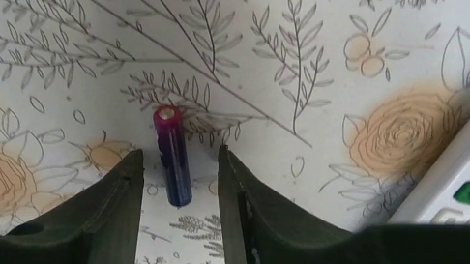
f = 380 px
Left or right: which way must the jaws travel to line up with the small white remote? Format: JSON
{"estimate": "right"}
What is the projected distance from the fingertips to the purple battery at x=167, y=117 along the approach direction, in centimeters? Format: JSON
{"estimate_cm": 0.5}
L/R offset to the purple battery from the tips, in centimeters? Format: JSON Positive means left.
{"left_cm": 0.5}
